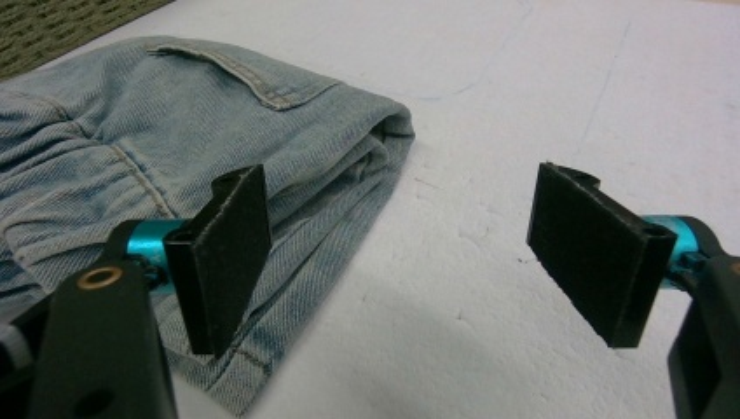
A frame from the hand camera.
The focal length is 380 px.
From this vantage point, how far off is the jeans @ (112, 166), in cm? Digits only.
13.9

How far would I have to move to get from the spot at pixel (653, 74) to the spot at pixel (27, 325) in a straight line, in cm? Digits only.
30.5

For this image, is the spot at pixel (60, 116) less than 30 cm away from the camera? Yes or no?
Yes

